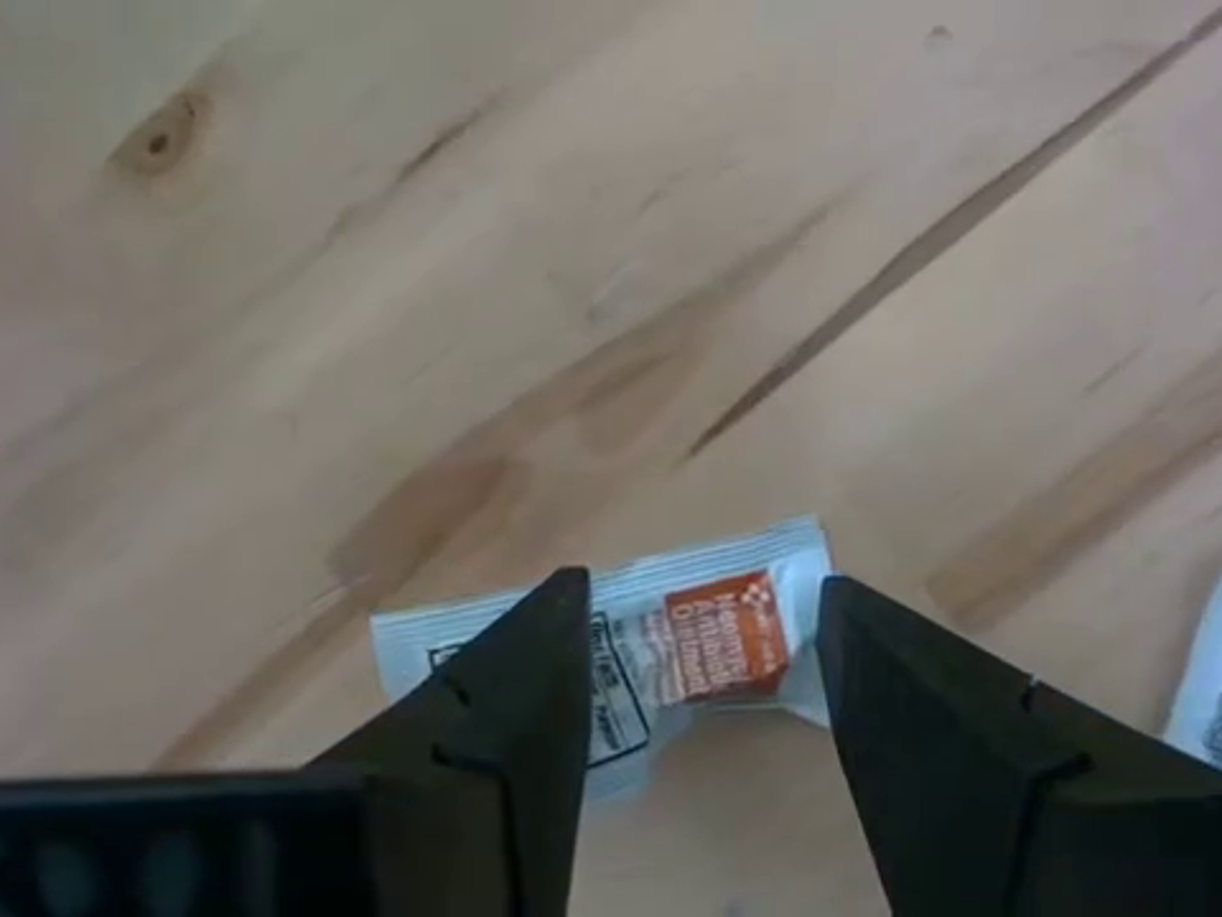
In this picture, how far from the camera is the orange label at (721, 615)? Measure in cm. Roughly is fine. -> 11 cm
